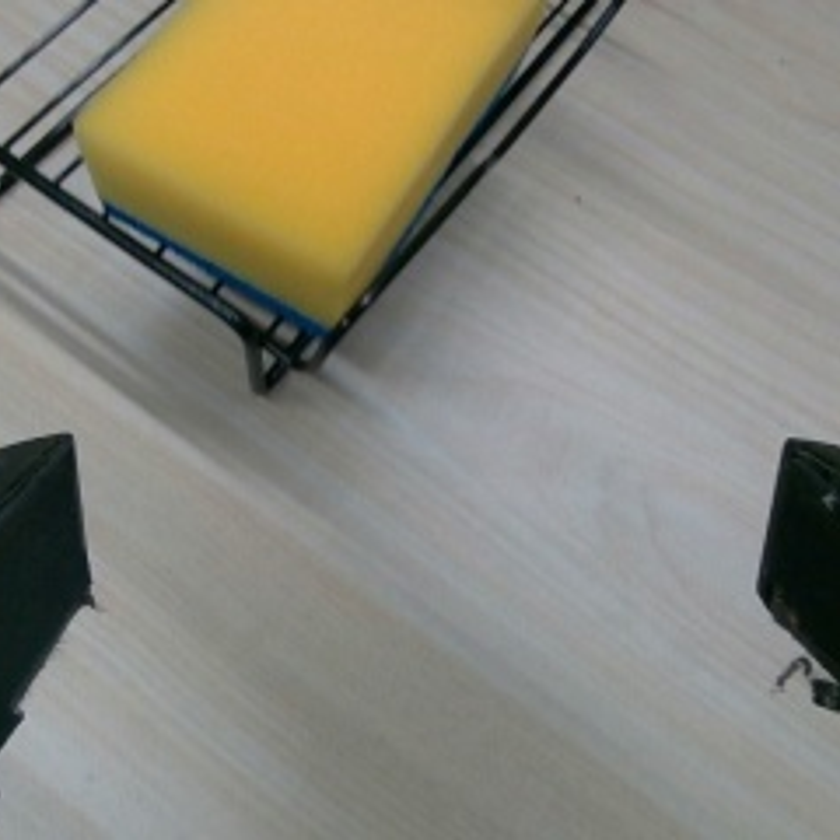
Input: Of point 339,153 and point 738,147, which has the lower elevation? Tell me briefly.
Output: It's point 738,147.
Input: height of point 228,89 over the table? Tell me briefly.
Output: Its height is 6.8 centimeters.
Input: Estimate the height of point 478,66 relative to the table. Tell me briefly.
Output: It's 6.7 centimeters up.
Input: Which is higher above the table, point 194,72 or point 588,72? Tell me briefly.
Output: Point 194,72 is higher.
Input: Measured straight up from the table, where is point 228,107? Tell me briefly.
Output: Its height is 6.8 centimeters.
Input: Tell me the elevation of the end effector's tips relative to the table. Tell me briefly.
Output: The tips are 9.5 centimeters up.
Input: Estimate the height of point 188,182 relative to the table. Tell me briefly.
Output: It's 6.6 centimeters up.
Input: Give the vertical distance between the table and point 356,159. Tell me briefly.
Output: Its height is 6.8 centimeters.
